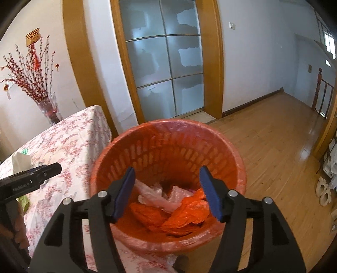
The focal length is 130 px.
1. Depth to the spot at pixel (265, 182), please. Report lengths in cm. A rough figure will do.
82 cm, roughly.
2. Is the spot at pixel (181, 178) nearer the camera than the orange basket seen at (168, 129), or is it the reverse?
The orange basket seen at (168, 129), it seems.
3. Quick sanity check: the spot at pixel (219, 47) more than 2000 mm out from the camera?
No
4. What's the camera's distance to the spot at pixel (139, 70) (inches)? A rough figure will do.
That's 45 in.
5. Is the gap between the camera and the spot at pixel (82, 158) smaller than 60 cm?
Yes
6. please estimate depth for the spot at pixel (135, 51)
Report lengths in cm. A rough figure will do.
Approximately 103 cm.
